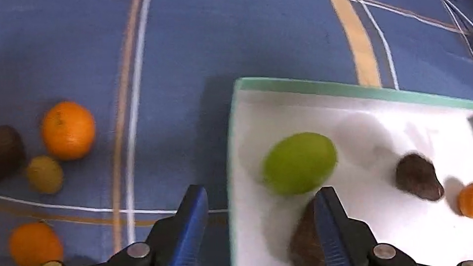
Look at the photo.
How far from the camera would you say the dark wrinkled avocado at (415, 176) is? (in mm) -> Estimated at 208 mm.
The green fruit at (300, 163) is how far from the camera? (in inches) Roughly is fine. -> Somewhere near 7 in.
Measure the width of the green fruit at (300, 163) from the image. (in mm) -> About 50 mm.
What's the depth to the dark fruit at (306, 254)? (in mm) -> Estimated at 161 mm.
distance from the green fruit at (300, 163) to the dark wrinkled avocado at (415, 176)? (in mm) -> It's about 101 mm.
